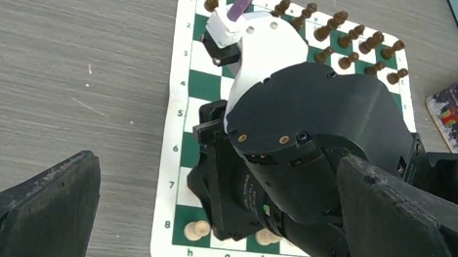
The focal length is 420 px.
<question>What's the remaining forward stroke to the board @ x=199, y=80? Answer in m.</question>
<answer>0.237 m</answer>
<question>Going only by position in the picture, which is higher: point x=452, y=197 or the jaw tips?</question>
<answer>the jaw tips</answer>
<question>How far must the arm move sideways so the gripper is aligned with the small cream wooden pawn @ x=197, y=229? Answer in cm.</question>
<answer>left: 2.0 cm</answer>
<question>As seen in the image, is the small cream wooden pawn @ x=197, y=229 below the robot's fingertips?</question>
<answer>yes</answer>
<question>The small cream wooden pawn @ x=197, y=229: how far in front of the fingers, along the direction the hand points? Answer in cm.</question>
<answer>7.6 cm</answer>
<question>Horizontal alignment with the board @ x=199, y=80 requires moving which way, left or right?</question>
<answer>left</answer>
